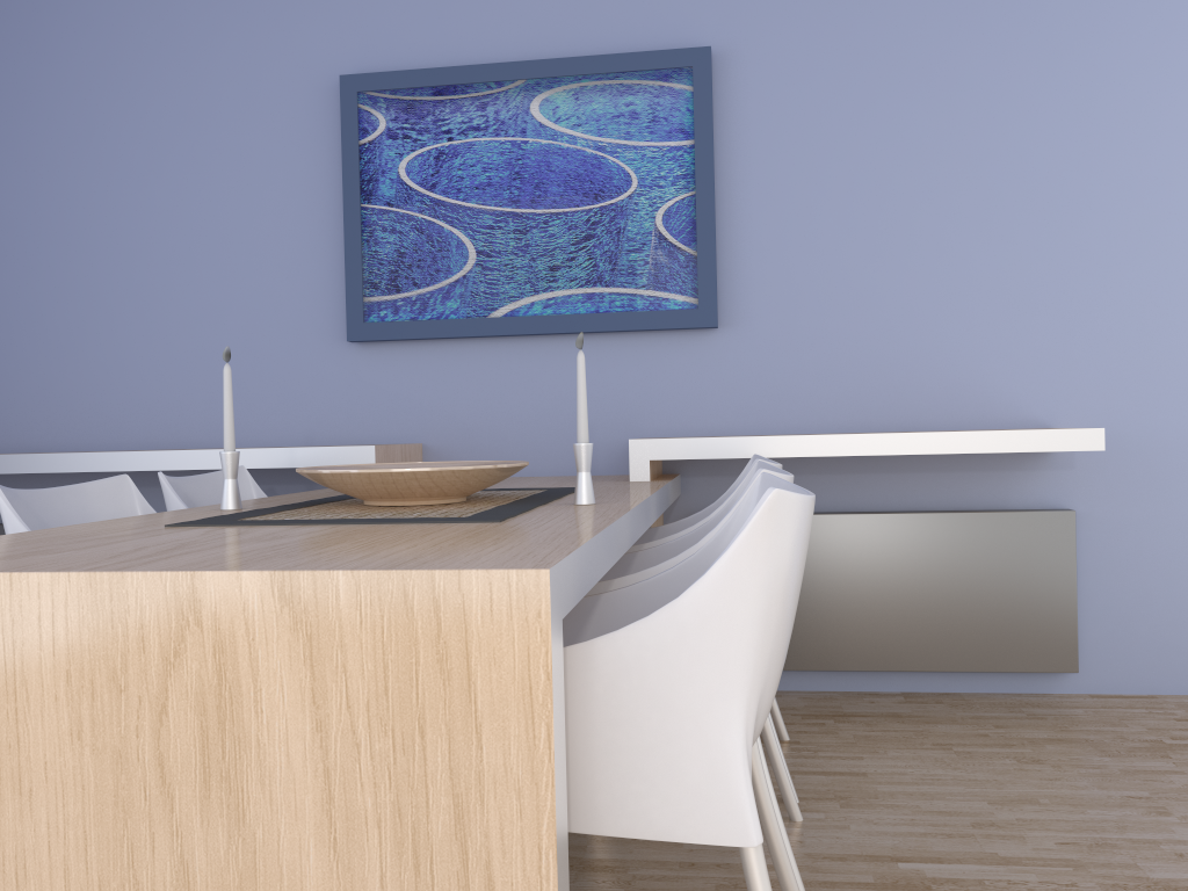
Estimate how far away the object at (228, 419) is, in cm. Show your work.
Edges: (229, 348), (229, 510)
Physical span ≈ 34.3 cm
Apparent span = 510 - 348 = 162 px
Focal length ≈ 1030 px
Depth = focal length · physical span / apparent span = 1030 · 34.3 / 162 = 218.1 cm
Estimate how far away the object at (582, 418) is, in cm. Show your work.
Edges: (581, 332), (585, 504)
Physical span ≈ 34.7 cm
Apparent span = √((585 - 581)² + (504 - 332)²) = 172 px
Depth = focal length · physical span / apparent span = 1030 · 34.7 / 172 = 207.8 cm
